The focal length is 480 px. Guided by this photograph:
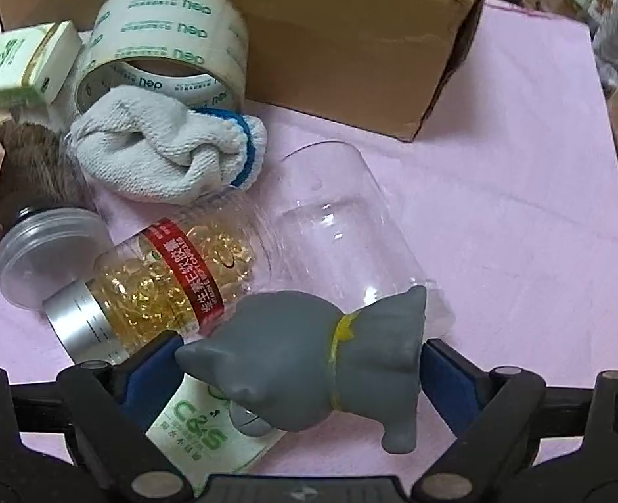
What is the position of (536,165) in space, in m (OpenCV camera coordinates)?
(0.149, -0.055, 0.291)

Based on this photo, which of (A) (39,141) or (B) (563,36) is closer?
(A) (39,141)

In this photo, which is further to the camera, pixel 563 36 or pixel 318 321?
pixel 563 36

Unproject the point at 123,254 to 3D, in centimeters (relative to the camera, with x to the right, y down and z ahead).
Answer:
(-6.9, 0.2, 17.3)

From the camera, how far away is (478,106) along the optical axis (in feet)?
1.019

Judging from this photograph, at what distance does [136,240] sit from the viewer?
0.581 ft

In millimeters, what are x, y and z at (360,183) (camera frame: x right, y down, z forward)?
(21, -28, 200)

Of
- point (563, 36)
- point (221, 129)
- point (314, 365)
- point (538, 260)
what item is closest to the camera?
point (314, 365)

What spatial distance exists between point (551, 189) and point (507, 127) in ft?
0.178

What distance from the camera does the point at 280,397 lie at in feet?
0.396

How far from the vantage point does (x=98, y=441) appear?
66mm

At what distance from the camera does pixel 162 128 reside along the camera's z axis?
0.182m

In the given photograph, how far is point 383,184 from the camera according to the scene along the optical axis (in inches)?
10.29

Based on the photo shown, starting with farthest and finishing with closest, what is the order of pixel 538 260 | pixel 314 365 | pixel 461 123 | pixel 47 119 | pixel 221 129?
pixel 461 123 > pixel 538 260 > pixel 47 119 > pixel 221 129 > pixel 314 365

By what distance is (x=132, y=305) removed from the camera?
165 mm

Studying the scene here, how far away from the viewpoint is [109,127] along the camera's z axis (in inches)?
7.06

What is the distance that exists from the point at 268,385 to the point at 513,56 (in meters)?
0.356

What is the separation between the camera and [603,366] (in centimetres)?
22.3

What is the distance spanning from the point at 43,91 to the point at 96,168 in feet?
0.209

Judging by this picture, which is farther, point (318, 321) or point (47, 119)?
point (47, 119)

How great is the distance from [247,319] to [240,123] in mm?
108

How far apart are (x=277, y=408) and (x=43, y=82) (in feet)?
0.616

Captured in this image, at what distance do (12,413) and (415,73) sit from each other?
233 millimetres
